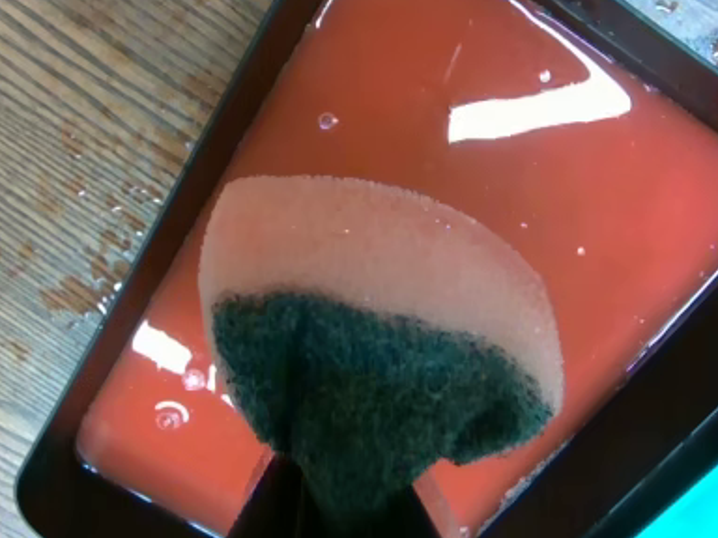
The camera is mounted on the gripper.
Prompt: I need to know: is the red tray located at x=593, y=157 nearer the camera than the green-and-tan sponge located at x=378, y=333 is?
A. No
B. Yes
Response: A.

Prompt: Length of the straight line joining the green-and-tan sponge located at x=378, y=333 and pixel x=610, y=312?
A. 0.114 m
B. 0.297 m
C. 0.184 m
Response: C.

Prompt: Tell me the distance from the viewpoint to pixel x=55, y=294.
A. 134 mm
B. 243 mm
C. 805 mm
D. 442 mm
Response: B.

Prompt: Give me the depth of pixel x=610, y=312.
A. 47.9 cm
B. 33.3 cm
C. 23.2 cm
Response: C.

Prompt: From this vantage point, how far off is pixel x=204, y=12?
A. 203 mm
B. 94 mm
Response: A.

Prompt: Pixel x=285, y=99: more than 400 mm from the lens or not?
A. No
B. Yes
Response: A.

